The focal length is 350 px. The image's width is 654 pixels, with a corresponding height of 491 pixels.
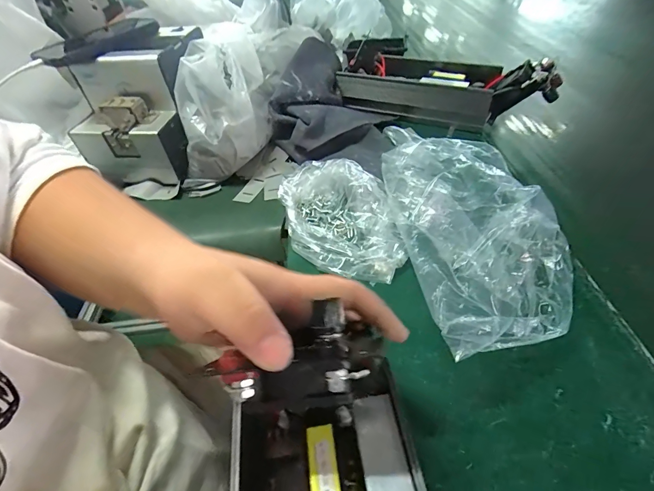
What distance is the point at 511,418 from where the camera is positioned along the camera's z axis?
9.99 inches

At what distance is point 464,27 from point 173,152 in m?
1.085

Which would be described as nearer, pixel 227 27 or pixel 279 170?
pixel 279 170

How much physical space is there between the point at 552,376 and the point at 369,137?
36.1cm

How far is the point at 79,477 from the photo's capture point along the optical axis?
0.631 ft

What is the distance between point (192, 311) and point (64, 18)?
674 millimetres

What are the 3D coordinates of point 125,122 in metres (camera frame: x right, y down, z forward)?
(-0.248, -0.151, 0.432)

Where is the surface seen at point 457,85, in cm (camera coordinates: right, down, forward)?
(19.5, -24.0, 52.4)

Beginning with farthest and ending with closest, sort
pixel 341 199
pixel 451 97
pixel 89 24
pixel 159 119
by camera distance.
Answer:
1. pixel 89 24
2. pixel 451 97
3. pixel 159 119
4. pixel 341 199

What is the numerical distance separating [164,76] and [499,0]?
4.325 ft

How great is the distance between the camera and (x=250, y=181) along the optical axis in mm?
465

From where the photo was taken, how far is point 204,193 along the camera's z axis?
17.99 inches

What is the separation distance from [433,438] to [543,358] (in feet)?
0.365

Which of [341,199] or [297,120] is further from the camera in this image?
[297,120]

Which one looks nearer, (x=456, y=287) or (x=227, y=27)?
(x=456, y=287)

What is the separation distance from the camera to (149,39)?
0.485 meters

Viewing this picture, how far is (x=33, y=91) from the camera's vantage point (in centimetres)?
45.7

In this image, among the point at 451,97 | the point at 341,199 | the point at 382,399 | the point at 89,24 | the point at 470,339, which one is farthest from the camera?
the point at 89,24

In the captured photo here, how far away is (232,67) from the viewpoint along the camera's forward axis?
1.470 ft

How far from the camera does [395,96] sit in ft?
1.818

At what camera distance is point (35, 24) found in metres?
0.441

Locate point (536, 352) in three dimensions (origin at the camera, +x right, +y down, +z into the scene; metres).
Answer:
(0.168, 0.085, 0.279)

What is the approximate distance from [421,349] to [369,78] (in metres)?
0.448
